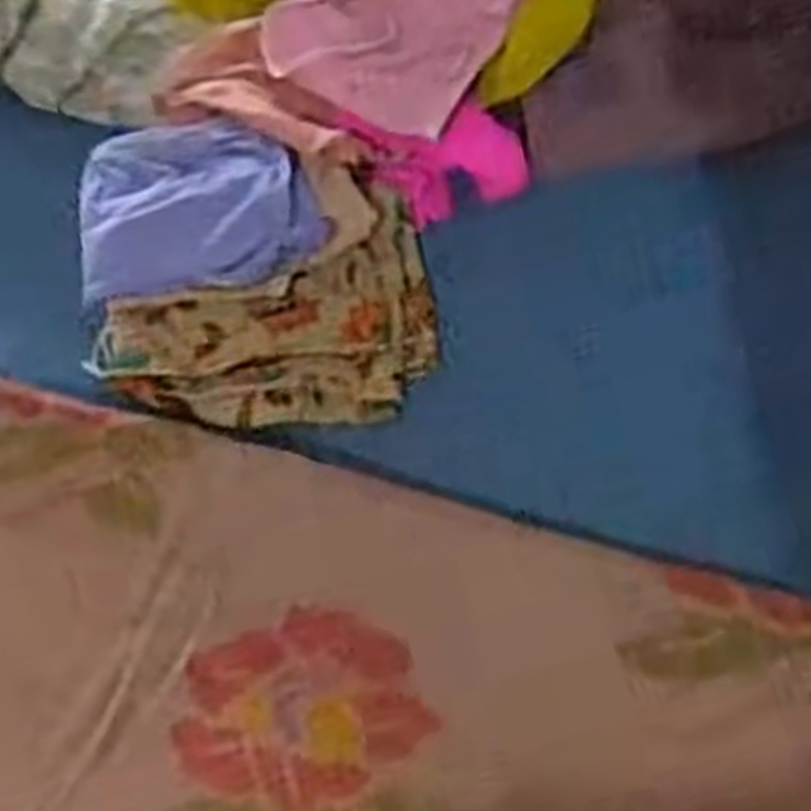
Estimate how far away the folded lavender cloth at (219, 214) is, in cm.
66.1
